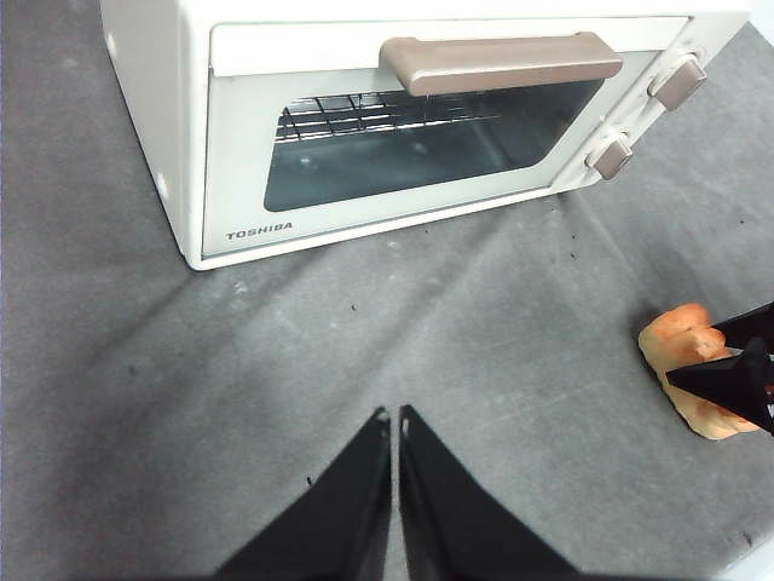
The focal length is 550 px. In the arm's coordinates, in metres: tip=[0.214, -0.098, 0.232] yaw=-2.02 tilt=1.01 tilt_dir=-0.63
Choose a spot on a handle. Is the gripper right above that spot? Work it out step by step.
Handle: at (431, 67)
Going straight down, the gripper lands at: (292, 563)
Error right in the image ≈ 0.019 m
Error up in the image ≈ 0.163 m
Image right, in the arm's axes = (cos(yaw), sin(yaw)) = (cos(-2.02), sin(-2.02)) = (-0.434, -0.901)
Image up, in the arm's axes = (-sin(yaw), cos(yaw)) = (0.901, -0.434)
Move = error right × image right + error up × image up = 0.019 × (-0.434, -0.901) + 0.163 × (0.901, -0.434) = (0.139, -0.088) m
New position = tip + move = (0.214, -0.098) + (0.139, -0.088) = (0.353, -0.186) m
Distance to move = √(0.139² + (-0.088)²) = 0.165 m
Lined up (within 0.02 m)? 0.165 ≥ 0.02, so no
